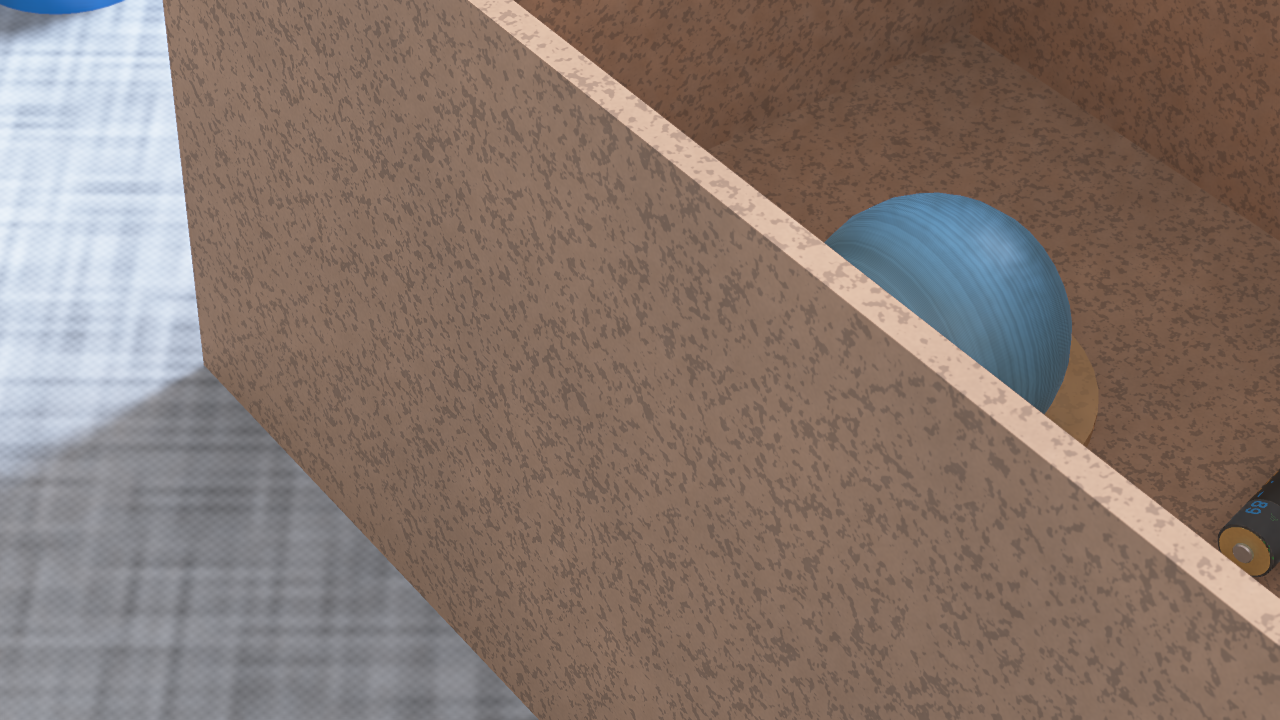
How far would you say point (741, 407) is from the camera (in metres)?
0.405

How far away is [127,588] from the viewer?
54.9 cm

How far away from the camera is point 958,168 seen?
671 mm

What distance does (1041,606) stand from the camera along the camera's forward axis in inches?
14.12

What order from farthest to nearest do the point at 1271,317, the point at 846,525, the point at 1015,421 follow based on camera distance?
the point at 1271,317 > the point at 846,525 > the point at 1015,421

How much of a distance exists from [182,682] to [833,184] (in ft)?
0.766

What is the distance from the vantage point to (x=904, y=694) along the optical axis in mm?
399

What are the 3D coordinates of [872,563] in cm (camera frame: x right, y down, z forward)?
(3.7, 3.2, 39.1)

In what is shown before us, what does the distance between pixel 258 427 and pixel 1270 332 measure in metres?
0.255

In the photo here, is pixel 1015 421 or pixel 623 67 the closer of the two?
pixel 1015 421

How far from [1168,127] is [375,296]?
262 mm

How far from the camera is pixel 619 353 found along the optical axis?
1.415ft

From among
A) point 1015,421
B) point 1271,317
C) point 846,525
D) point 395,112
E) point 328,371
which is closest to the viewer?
point 1015,421

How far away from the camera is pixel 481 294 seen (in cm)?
46.6

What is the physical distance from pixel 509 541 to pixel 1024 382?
0.122 metres

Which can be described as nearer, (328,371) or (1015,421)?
(1015,421)

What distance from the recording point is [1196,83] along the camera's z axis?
2.144 feet

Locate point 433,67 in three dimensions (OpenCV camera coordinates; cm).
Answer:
(-3.7, -5.3, 44.5)

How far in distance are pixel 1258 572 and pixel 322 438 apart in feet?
0.704

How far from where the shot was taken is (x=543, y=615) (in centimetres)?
50.2

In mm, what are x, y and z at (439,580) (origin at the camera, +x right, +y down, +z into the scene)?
(-44, 48, 539)

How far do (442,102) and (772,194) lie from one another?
0.224 meters
